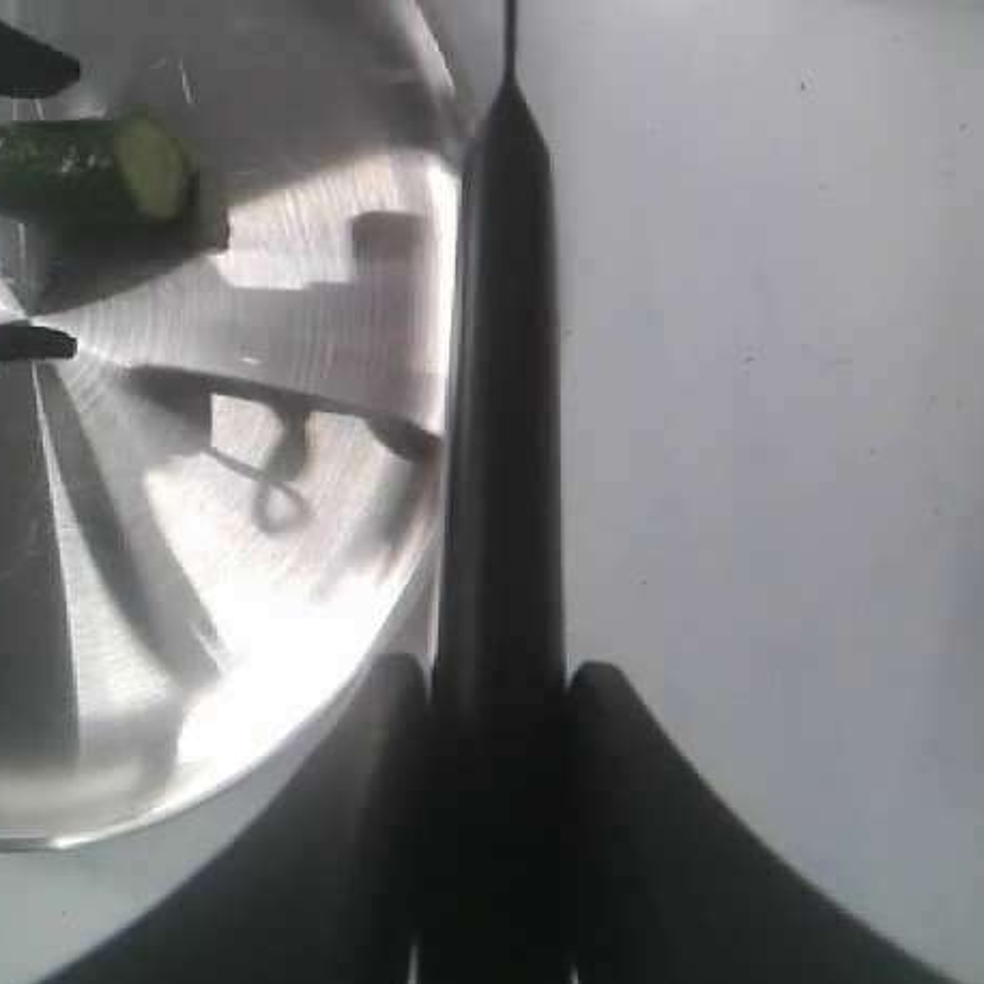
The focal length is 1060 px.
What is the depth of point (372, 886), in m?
0.07
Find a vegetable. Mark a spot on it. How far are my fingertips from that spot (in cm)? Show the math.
Where the fingertips would meet: pixel (503, 770), depth ≈ 12.0 cm
Vegetable: pixel (93, 170), depth ≈ 25.2 cm
Ahead = object depth − fingertip depth = 25.2 − 12.0 = 13.2 cm
Right of the fingertips ≈ -9.5 cm
Down from the fingertips ≈ -10.5 cm
Straight-line distance = √(ahead² + right² + down²) = √(13.2² + (-9.5)² + (-10.5)²) = 19.4 cm
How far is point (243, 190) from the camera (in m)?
0.26
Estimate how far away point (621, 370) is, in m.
0.24
